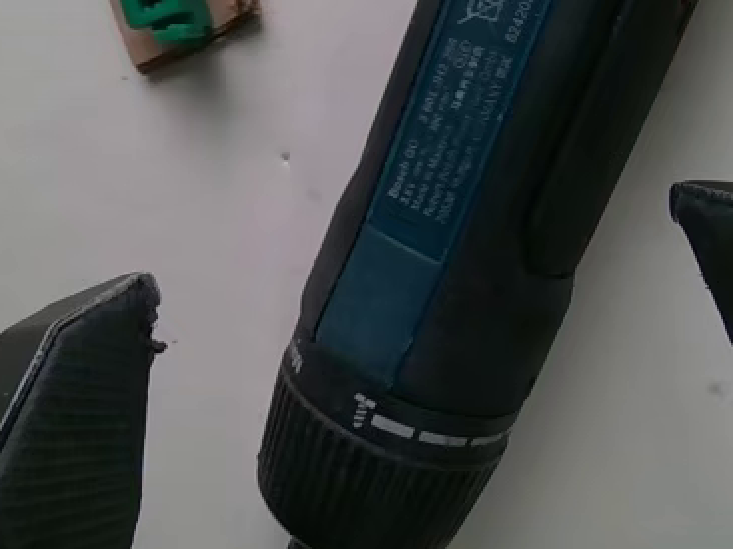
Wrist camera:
(1) What depth does the camera see pixel 544,202 at?
Options: 0.149 m | 0.073 m | 0.105 m
Solution: 0.105 m
(2) What depth does the camera see the electric screwdriver at 542,76 at?
Options: 0.046 m | 0.099 m | 0.211 m
Solution: 0.099 m
(3) What depth does the camera see pixel 284,212 at?
Options: 0.140 m | 0.206 m
Solution: 0.140 m
(4) What depth does the camera see pixel 296,400 at?
Options: 0.045 m | 0.072 m | 0.114 m
Solution: 0.114 m
(5) What depth does the camera see pixel 668,42 at?
Options: 0.187 m | 0.100 m | 0.348 m
Solution: 0.100 m
